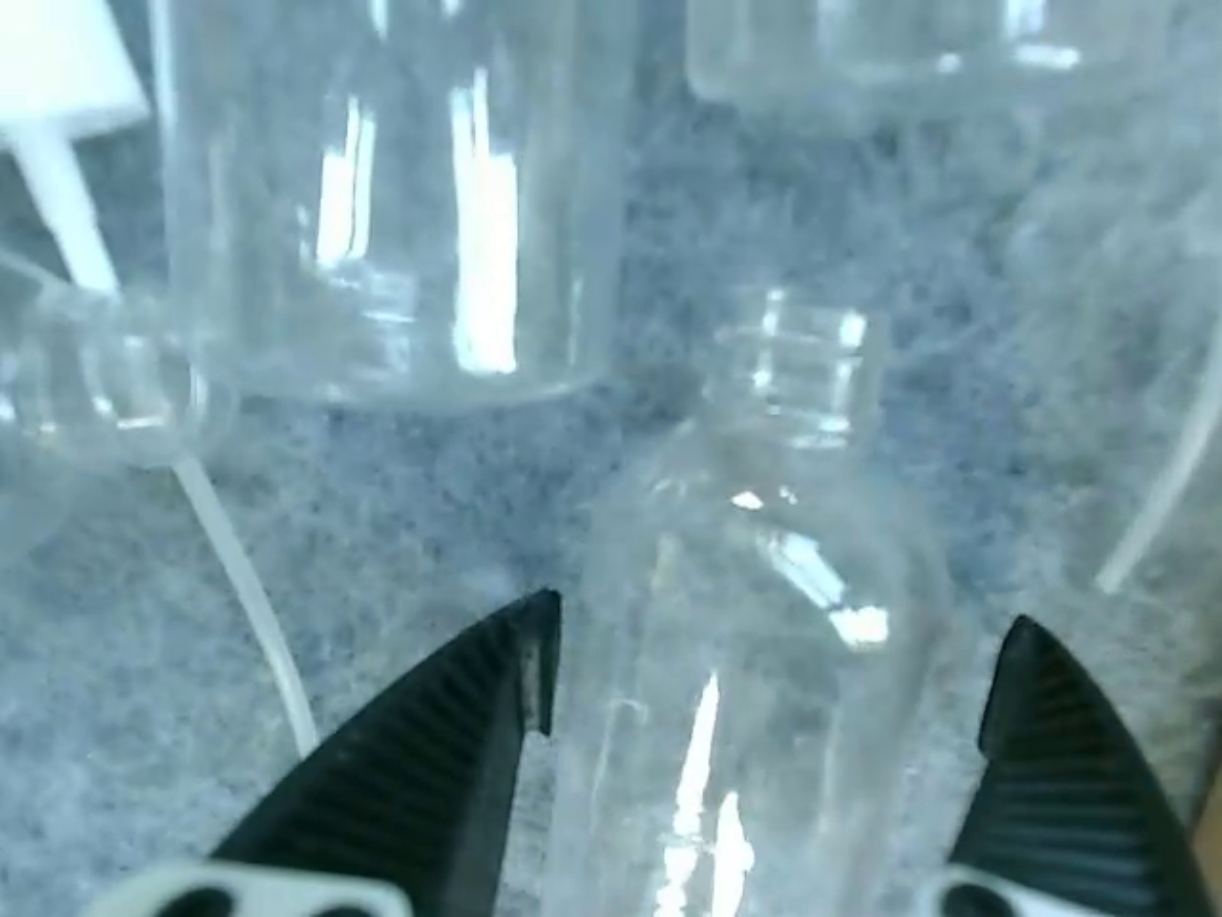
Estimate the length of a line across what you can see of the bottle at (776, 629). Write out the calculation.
Actual size ≈ 5.3 cm
Opposite edges: (585, 581), (925, 668)
Size in pixels = √((925 - 585)² + (668 - 581)²) = 351 px
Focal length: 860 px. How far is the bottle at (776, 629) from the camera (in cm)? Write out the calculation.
Depth = focal length · actual size / size in pixels = 860 · 5.3 / 351 = 13.0 cm
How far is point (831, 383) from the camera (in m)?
0.115
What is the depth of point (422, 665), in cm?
10.5
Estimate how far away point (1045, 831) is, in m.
0.082
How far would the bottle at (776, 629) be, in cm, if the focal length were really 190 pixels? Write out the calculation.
Depth = focal length · actual size / size in pixels = 190 · 5.3 / 351 = 2.9 cm
